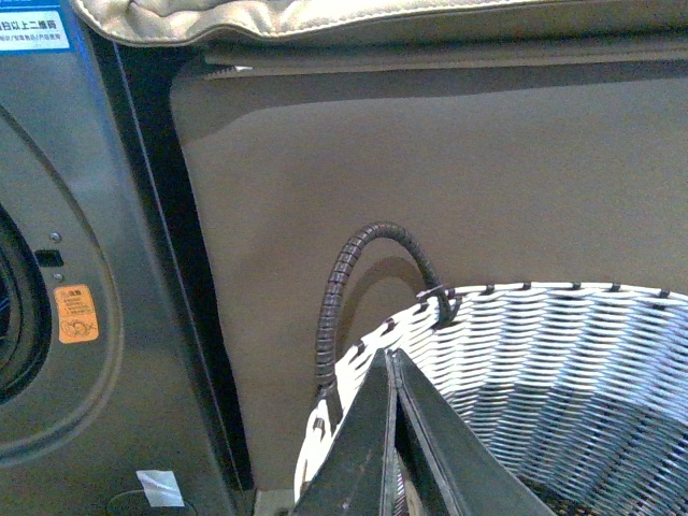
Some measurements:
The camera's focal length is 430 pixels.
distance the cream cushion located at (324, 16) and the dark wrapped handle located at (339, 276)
0.156 m
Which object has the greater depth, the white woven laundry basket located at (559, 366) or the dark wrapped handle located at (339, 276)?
the white woven laundry basket
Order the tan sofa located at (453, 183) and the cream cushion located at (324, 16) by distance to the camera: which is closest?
the cream cushion
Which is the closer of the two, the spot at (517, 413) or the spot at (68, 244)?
the spot at (68, 244)
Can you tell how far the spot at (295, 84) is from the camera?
0.293 m
